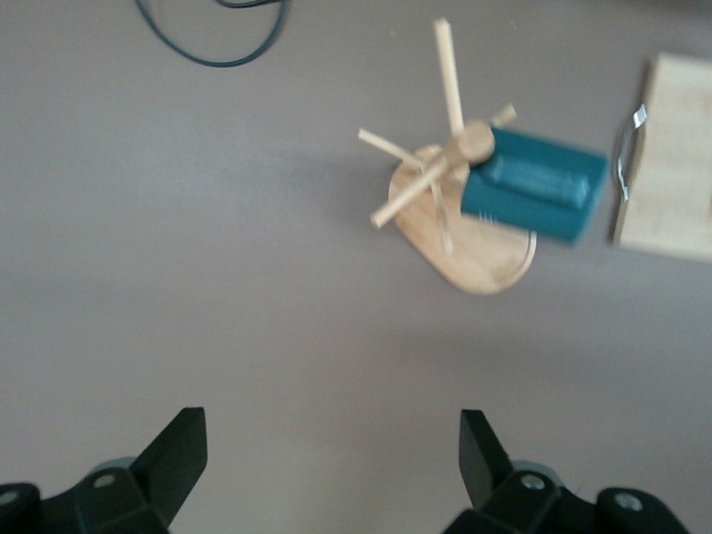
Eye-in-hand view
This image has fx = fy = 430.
please estimate depth for the point at 632,481
Measure in centimeters. Format: JSON -> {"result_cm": 61.5}
How far does the point at 407,480 lie from the point of view of this shot (centimeters)? Format: JSON -> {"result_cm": 61.8}
How far off is the point at 622,306 from the point at 58,339 (centimeters)? Format: JSON -> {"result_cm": 78.8}
Say the depth of the point at 97,95. Measure in centimeters. Format: JSON -> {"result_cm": 56.8}
